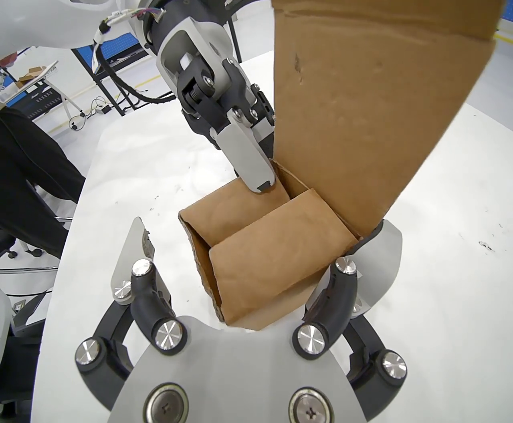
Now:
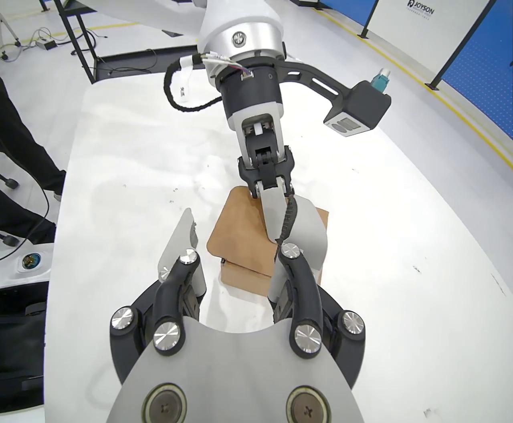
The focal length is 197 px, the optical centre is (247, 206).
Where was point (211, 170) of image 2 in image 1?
[191, 170]
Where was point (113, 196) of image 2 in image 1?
[105, 214]
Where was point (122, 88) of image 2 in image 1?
[129, 120]
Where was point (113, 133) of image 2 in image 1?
[116, 159]
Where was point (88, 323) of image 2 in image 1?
[66, 337]
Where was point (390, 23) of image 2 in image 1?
out of view
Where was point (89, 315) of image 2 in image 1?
[68, 329]
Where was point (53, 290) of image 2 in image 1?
[49, 305]
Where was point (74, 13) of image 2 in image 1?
[106, 74]
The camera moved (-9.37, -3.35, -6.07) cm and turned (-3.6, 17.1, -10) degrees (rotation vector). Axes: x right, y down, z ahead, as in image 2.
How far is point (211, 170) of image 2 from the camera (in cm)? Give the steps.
Same point in image 1: (191, 170)
Lens distortion: small
Without the rotation = (191, 170) rotated by (3.6, -17.1, 10) degrees = (128, 135)
Disparity in x = 128 - 211 = -83 px
Pixels from centre = 128 - 247 = -119 px
Depth = (focal length · move right - pixels from centre · move ahead) / disparity = (197 · (-9.37) - (-119) · (-6.07)) / (-83) = (-1845.89 - 722.33) / (-83) = -2568.22 / (-83) = 30.9 cm
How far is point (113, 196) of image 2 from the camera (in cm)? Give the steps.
Same point in image 1: (105, 214)
Lens distortion: small
Without the rotation = (105, 214) rotated by (3.6, -17.1, 10) degrees = (-12, 162)
Disparity in x = -12 - 113 = -125 px
Pixels from centre = -12 - 247 = -259 px
Depth = (focal length · move right - pixels from centre · move ahead) / disparity = (197 · (-9.37) - (-259) · (-6.07)) / (-125) = (-1845.89 - 1572.13) / (-125) = -3418.02 / (-125) = 27.3 cm
